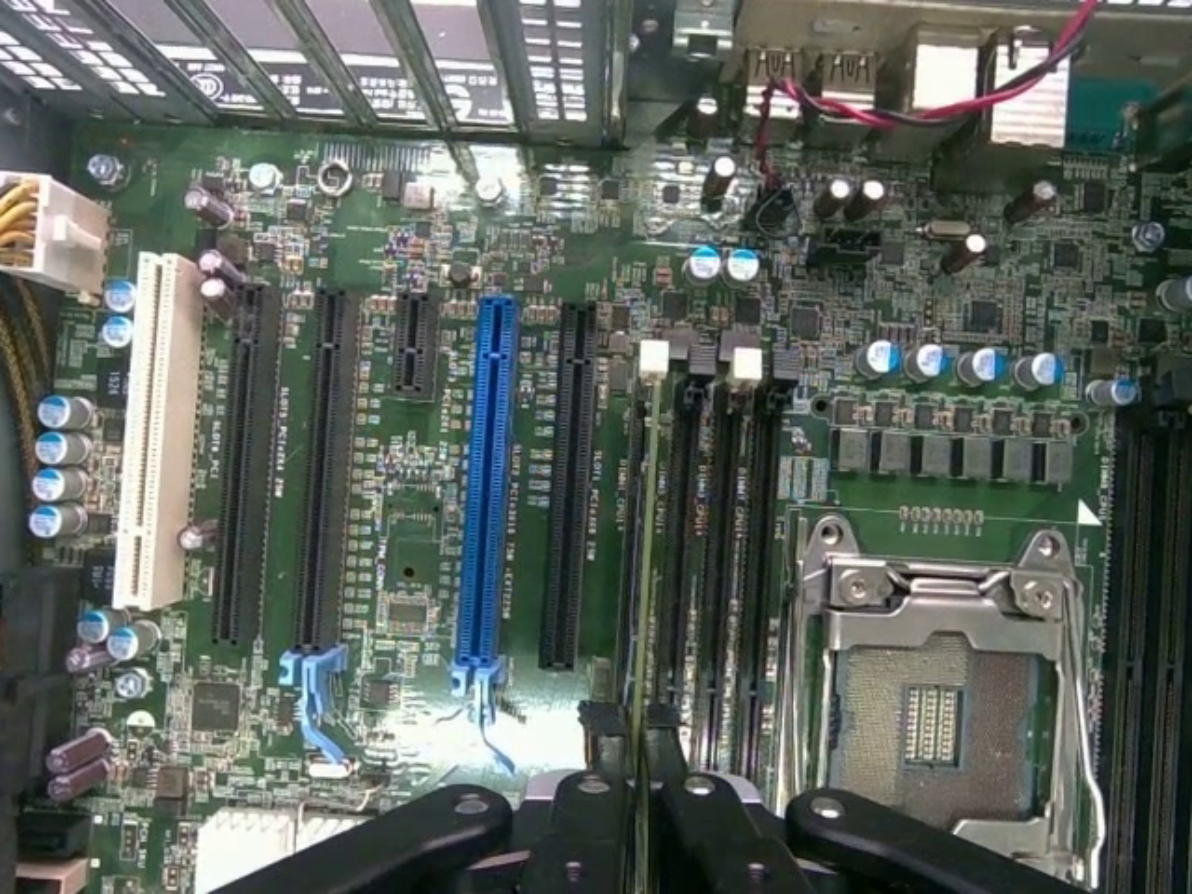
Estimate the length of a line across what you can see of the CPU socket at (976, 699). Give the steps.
True size ~ 7.6 cm
Edge pixels: (783, 687), (1082, 706)
Apparent size = sqrt((1082 - 783)**2 + (706 - 687)**2) = 300 px
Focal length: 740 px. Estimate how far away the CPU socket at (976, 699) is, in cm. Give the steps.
Depth = focal length * true size / apparent size = 740 * 7.6 / 300 = 18.7 cm
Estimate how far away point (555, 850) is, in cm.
8.3
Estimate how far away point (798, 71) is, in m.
0.173
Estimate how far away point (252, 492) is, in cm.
18.5
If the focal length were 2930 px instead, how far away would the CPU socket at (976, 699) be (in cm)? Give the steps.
Depth = focal length * true size / apparent size = 2930 * 7.6 / 300 = 74.2 cm
